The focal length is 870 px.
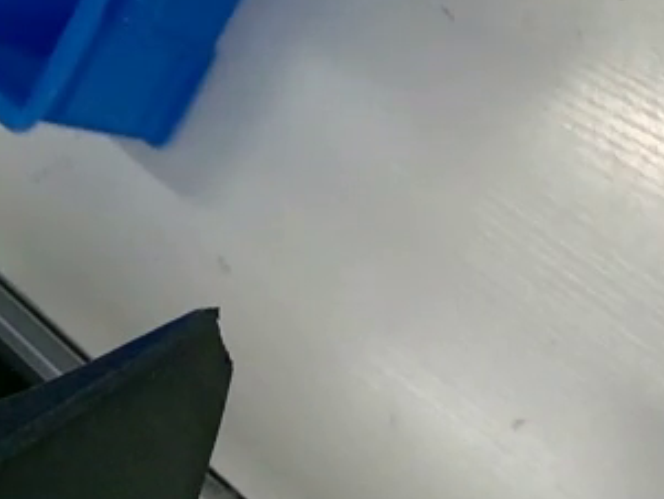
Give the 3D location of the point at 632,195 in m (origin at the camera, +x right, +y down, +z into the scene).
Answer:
(0.118, -0.021, 0.328)

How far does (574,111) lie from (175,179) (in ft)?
0.680

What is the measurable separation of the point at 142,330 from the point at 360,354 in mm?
126

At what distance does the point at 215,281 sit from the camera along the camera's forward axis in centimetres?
43.6

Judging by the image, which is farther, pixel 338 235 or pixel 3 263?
pixel 3 263

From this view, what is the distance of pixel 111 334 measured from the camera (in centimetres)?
47.1

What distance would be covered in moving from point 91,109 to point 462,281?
0.180m

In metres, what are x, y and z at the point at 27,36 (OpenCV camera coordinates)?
(-0.147, -0.106, 0.458)

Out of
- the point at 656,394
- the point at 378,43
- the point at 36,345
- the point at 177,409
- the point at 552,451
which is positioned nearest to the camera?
the point at 177,409

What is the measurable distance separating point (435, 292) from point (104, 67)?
17.2 cm

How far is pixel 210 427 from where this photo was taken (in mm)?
151

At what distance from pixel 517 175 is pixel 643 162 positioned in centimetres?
5.3

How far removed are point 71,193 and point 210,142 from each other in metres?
0.093

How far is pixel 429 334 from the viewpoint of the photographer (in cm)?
37.4

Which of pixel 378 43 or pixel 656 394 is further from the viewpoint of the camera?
pixel 378 43

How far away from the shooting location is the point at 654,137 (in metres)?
0.324

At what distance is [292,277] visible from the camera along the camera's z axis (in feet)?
1.355

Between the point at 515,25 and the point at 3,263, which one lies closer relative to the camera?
the point at 515,25

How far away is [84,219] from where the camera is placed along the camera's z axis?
483 millimetres

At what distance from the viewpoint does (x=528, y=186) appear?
35.2 cm

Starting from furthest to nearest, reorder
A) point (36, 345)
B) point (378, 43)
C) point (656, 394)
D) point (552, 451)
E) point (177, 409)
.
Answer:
point (36, 345), point (378, 43), point (552, 451), point (656, 394), point (177, 409)

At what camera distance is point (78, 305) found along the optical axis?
19.06 inches

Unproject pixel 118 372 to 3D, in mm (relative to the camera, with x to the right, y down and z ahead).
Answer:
(-27, 16, 120)
